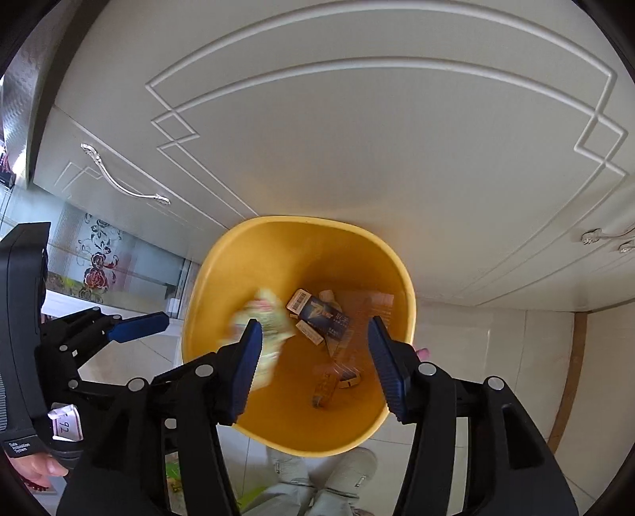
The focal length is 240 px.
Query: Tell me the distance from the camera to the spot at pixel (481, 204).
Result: 5.2 inches
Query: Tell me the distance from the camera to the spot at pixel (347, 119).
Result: 3.9 inches
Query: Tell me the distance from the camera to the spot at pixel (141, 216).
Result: 13.6 inches
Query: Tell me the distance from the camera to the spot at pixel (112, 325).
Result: 5.3 inches
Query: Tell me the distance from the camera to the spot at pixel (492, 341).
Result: 20.3 inches
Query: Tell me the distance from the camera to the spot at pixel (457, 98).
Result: 2.7 inches
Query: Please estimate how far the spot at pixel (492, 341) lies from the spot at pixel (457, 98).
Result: 26.8 inches
